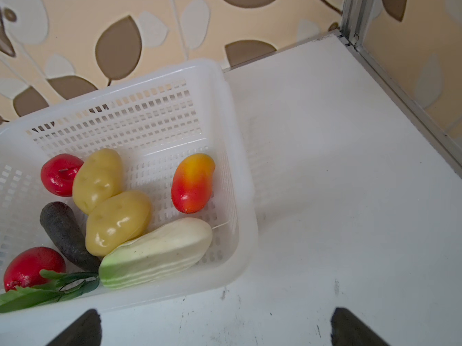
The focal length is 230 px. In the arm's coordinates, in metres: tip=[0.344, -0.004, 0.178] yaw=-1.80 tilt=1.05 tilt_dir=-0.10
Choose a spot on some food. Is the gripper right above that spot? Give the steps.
Food: pixel (193, 175)
Going straight down, the gripper lands at: (252, 339)
Error right in the image ≈ -0.051 m
Error up in the image ≈ 0.158 m
Image right, in the arm's axes = (cos(yaw), sin(yaw)) = (cos(-1.80), sin(-1.80)) = (-0.227, -0.974)
Image up, in the arm's axes = (-sin(yaw), cos(yaw)) = (0.974, -0.227)
Move = error right * image right + error up * image up = -0.051 * (-0.227, -0.974) + 0.158 * (0.974, -0.227) = (0.165, 0.014) m
Target = tip + move = (0.344, -0.004) + (0.165, 0.014) = (0.509, 0.010) m
Length of the move = sqrt(0.165^2 + 0.014^2) = 0.166 m
Lined up (within 0.02 m)? 0.166 >= 0.02, so no
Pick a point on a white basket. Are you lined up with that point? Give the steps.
White basket: pixel (163, 116)
Going straight down, the gripper lands at: (252, 339)
Error right in the image ≈ -0.100 m
Error up in the image ≈ 0.261 m
Image right, in the arm's axes = (cos(yaw), sin(yaw)) = (cos(-1.80), sin(-1.80)) = (-0.227, -0.974)
Image up, in the arm's axes = (-sin(yaw), cos(yaw)) = (0.974, -0.227)
Move = error right * image right + error up * image up = -0.100 * (-0.227, -0.974) + 0.261 * (0.974, -0.227) = (0.277, 0.038) m
Target = tip + move = (0.344, -0.004) + (0.277, 0.038) = (0.621, 0.034) m
Length of the move = sqrt(0.277^2 + 0.038^2) = 0.280 m
Lined up (within 0.02 m)? 0.280 >= 0.02, so no
